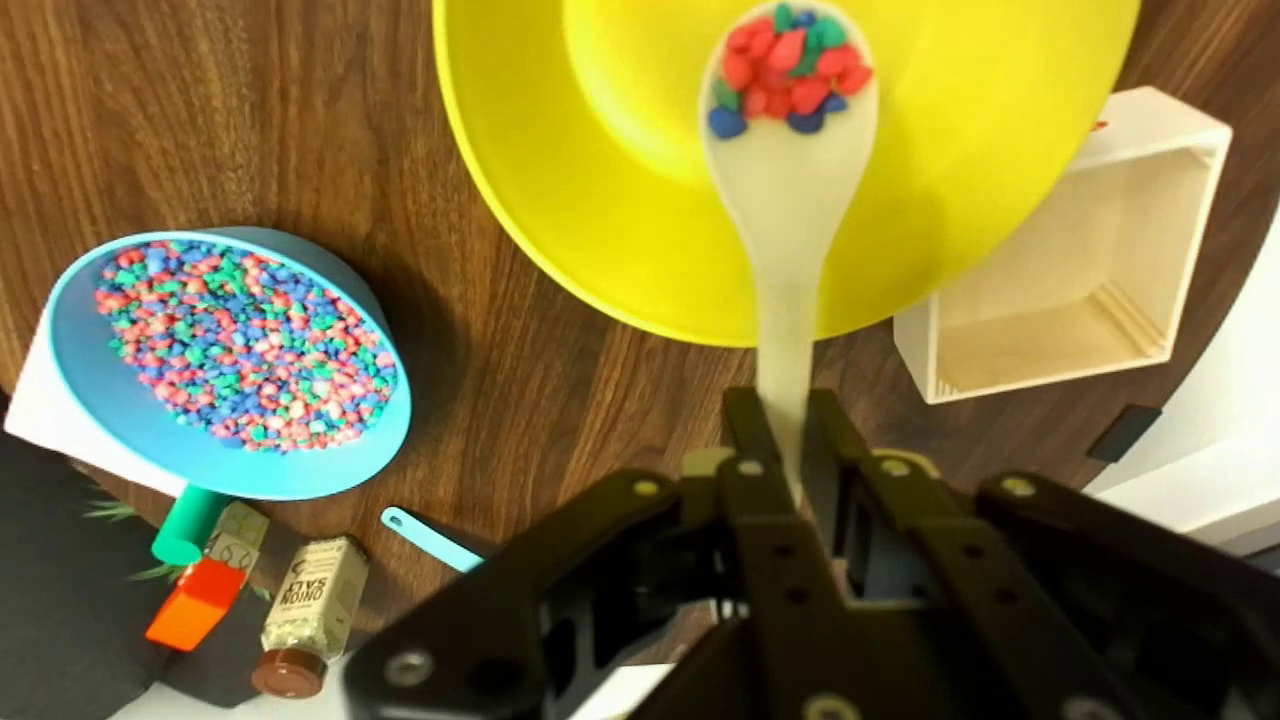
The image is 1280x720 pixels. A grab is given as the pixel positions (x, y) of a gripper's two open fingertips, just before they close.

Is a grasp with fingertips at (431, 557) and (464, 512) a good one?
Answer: Yes

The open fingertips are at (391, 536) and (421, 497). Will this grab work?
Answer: No

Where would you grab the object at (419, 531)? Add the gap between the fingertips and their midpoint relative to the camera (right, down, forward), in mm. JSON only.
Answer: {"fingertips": [[410, 553], [492, 521]], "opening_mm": 75, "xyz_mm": [-148, 132, 554]}

